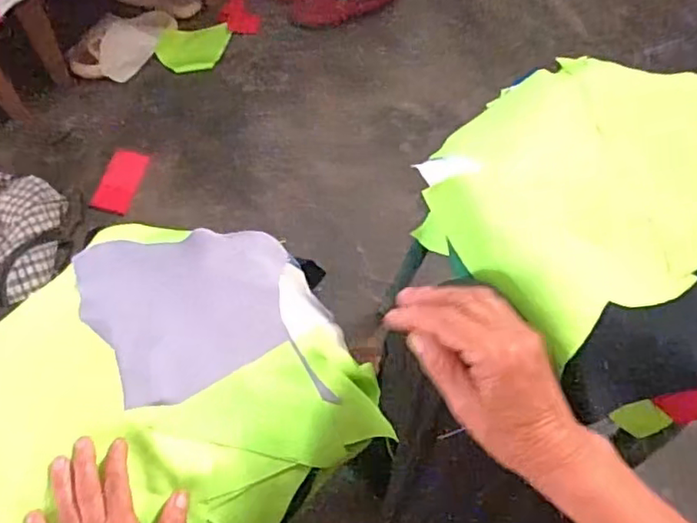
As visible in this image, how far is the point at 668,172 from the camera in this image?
55.0 cm

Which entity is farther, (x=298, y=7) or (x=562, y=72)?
(x=298, y=7)

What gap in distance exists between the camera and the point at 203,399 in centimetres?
53.2

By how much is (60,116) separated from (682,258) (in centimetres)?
104.1

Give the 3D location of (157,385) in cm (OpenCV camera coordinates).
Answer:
(-17.5, 11.3, 55.0)

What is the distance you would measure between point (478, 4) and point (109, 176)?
874mm

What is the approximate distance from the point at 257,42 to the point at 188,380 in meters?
0.812

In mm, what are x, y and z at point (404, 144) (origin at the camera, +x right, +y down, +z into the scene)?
(97, -208, 1095)

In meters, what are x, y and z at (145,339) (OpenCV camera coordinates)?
(-0.196, 0.075, 0.577)

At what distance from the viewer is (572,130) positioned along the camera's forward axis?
1.828ft

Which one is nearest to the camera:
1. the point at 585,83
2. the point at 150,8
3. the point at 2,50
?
the point at 585,83

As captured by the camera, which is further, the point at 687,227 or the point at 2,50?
the point at 2,50

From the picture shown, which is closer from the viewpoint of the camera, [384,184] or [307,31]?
[384,184]

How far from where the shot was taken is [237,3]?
1.244m

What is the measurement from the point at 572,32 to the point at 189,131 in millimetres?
855

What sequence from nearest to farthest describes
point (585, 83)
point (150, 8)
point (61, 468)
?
1. point (61, 468)
2. point (585, 83)
3. point (150, 8)

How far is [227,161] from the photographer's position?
1104 mm

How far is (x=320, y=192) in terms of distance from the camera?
113.1 cm

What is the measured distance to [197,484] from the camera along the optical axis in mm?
503

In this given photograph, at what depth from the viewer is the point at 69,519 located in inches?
18.66

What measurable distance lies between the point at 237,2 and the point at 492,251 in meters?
0.956

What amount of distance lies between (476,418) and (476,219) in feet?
0.652

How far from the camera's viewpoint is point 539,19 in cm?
137.6
